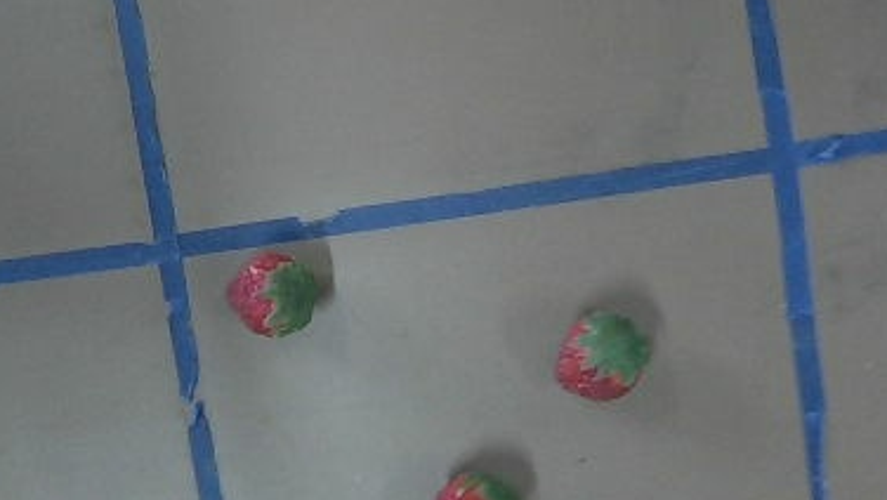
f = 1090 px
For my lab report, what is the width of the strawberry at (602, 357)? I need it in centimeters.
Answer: 2.9 cm.
